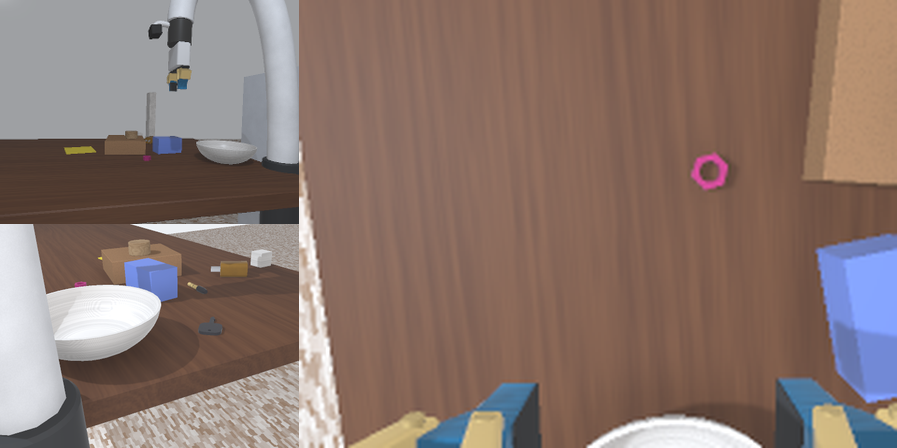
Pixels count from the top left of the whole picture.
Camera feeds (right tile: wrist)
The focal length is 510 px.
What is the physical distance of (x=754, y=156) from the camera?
1.008 feet

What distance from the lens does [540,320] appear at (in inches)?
13.03

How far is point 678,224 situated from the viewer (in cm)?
31.6

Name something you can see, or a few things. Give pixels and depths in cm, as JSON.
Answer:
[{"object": "nut", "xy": [720, 167], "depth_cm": 30.0}, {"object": "block", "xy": [884, 316], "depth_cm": 25.9}]

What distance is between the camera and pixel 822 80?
0.919ft

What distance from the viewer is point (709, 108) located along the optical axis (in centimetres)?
30.9

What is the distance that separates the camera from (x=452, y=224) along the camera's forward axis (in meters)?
0.333
